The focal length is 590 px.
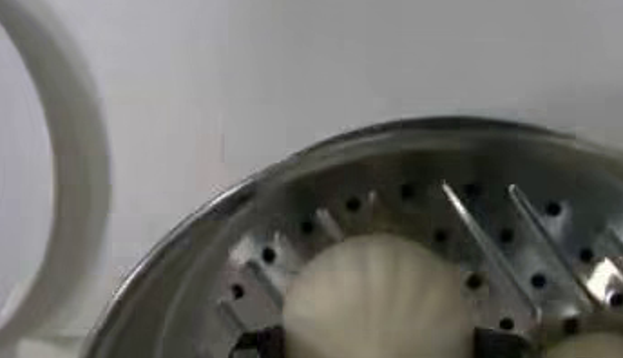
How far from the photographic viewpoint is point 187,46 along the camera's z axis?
41.5 centimetres

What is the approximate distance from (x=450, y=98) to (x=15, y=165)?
309mm

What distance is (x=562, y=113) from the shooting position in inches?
14.90

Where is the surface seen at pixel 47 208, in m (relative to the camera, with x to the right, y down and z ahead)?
(-0.181, 0.021, 0.421)

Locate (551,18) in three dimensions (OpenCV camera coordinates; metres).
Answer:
(0.154, -0.103, 0.374)

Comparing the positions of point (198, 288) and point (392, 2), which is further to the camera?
point (392, 2)

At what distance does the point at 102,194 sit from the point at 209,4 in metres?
0.16

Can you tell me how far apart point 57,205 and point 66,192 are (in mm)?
25

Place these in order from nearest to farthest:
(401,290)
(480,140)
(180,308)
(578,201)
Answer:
1. (480,140)
2. (401,290)
3. (578,201)
4. (180,308)

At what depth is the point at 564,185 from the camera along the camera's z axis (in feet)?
0.81

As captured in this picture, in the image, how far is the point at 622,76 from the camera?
37.1cm

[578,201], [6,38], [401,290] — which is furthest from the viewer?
[6,38]

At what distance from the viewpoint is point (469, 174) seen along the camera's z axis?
0.26m

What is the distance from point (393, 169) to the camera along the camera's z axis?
0.853 ft

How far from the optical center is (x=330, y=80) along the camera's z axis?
0.40m

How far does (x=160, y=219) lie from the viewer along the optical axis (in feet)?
1.42

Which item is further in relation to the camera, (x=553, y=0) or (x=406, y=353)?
(x=553, y=0)

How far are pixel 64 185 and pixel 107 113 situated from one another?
0.06 m

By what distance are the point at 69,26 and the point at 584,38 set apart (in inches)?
13.66

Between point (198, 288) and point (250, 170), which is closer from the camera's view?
point (198, 288)

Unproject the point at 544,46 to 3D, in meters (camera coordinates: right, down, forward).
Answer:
(0.151, -0.086, 0.377)

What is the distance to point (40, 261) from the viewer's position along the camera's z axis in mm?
425

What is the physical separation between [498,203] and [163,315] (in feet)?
0.53
